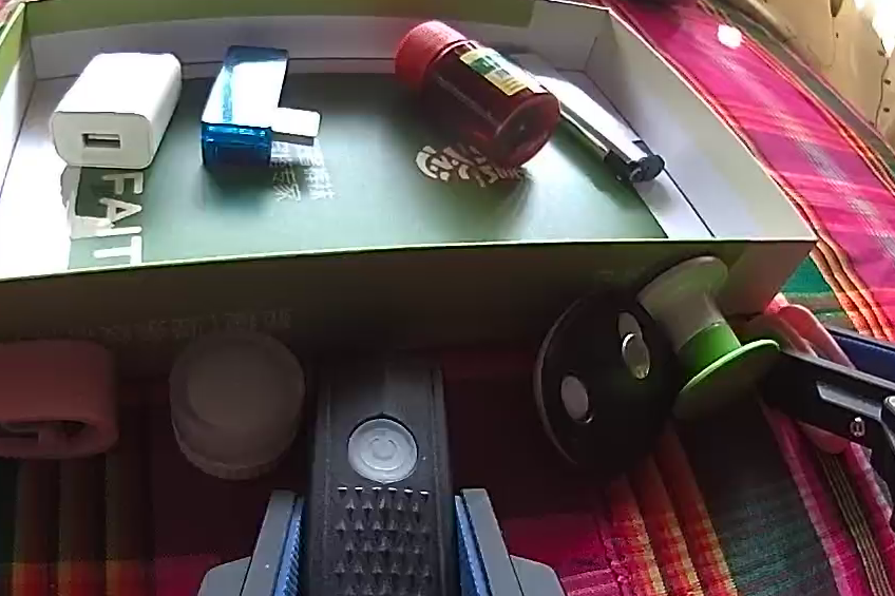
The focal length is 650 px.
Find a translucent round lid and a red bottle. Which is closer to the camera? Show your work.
Translucent round lid: pixel (235, 402), depth ≈ 12.5 cm
Red bottle: pixel (476, 107), depth ≈ 19.3 cm
Comparison: 12.5 < 19.3
Answer: translucent round lid
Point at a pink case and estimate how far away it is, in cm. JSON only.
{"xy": [12, 397], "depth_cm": 11.2}
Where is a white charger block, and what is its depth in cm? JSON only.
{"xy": [117, 119], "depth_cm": 17.1}
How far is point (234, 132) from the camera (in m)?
0.181
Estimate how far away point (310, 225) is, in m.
0.180
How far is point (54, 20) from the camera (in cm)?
19.6
